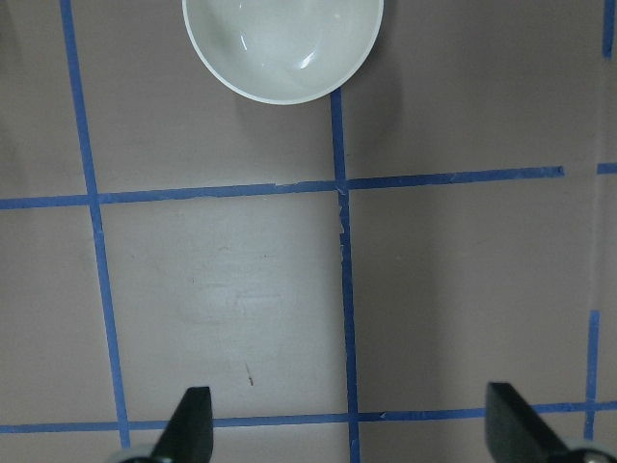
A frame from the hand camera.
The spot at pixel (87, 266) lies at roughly 0.44 m from the camera.
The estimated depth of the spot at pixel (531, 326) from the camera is 0.44 m.
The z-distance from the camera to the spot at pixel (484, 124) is 0.41 m.
